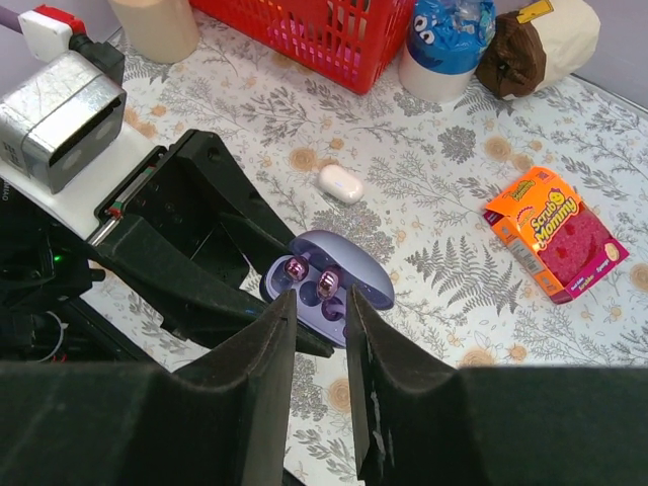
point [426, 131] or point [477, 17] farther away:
point [426, 131]
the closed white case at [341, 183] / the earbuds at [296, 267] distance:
36 cm
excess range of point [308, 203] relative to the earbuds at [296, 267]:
36 cm
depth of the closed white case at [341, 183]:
54 cm
